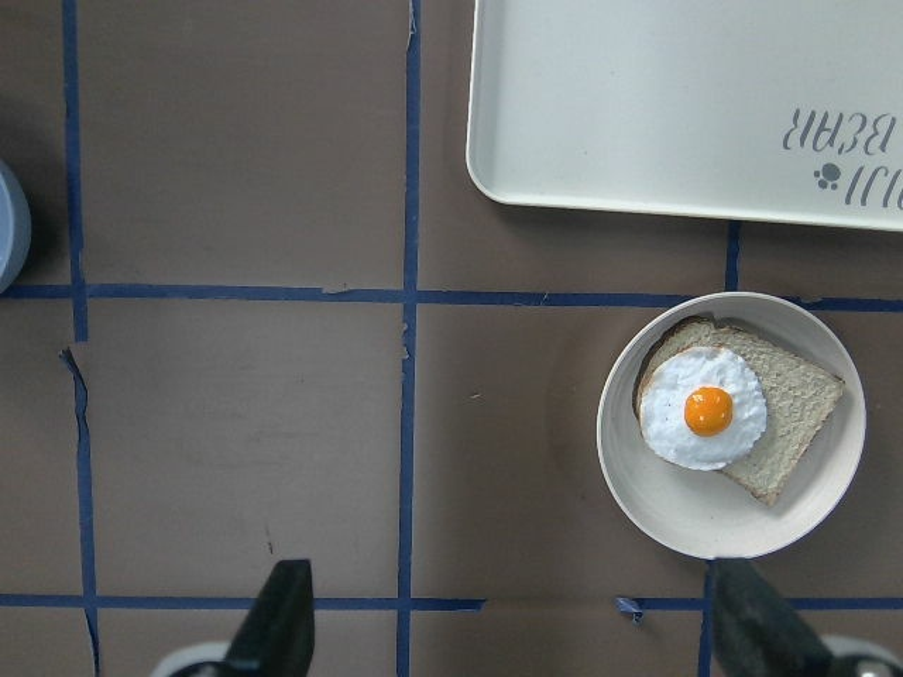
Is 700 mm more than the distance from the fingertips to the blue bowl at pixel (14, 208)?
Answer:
Yes
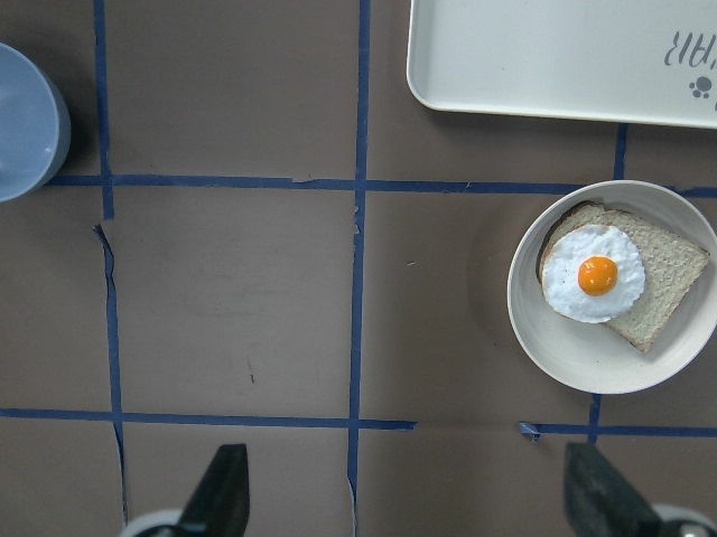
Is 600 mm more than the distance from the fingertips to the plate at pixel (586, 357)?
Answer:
Yes
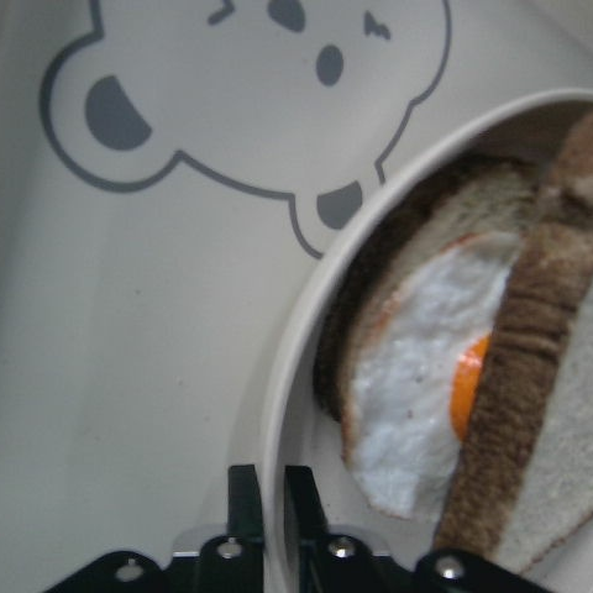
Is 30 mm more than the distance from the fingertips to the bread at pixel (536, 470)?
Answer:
No
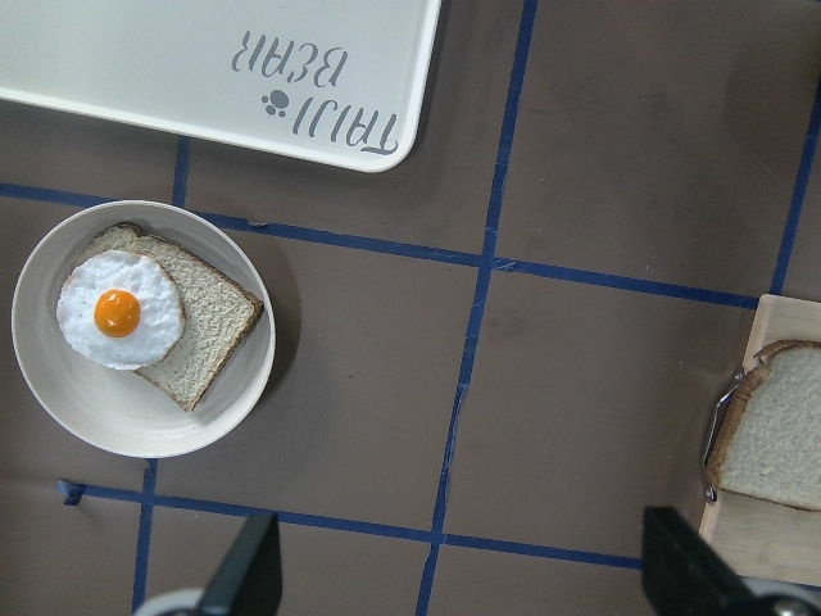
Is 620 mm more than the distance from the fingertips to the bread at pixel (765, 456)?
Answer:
Yes
